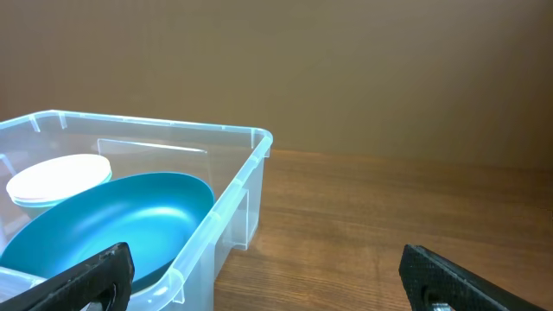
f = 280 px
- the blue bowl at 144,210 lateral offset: Left by 175 mm.
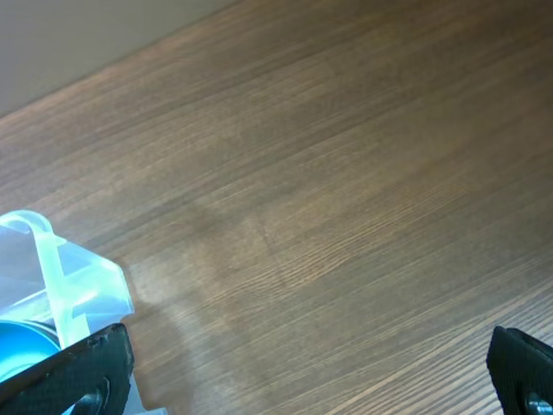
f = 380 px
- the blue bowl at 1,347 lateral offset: Left by 302 mm.
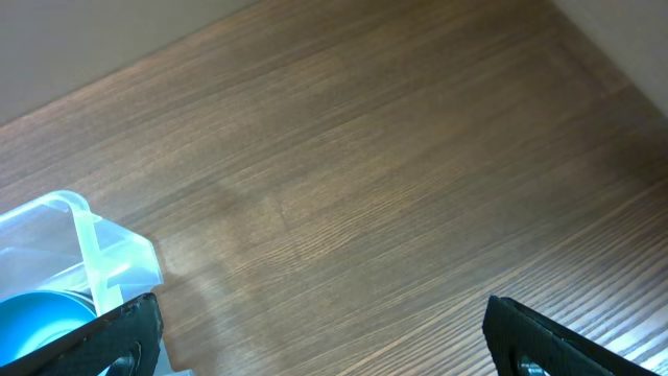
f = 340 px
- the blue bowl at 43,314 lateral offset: Left by 302 mm.
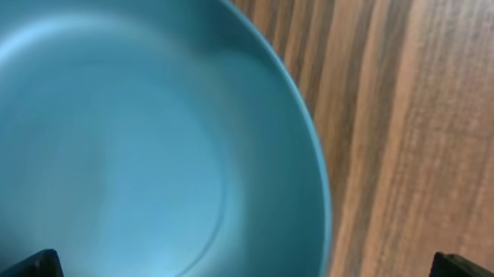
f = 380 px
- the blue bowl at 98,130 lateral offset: Left by 74 mm.
